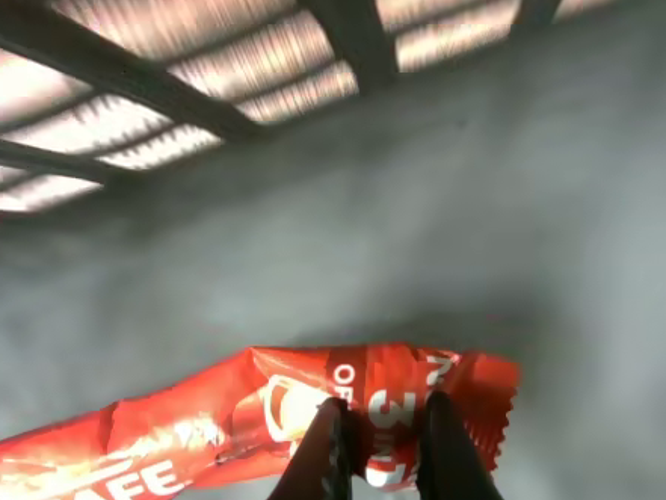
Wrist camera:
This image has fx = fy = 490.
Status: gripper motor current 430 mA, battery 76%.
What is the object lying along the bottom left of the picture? It is a shiny red packet with white lettering on it.
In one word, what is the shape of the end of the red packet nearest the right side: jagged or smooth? Jagged
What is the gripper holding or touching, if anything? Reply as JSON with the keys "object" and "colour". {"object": "packet", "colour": "red"}
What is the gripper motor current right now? The gripper motor current is 430 mA.
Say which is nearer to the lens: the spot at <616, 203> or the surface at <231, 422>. the surface at <231, 422>
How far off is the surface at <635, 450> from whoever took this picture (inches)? 4.9 inches
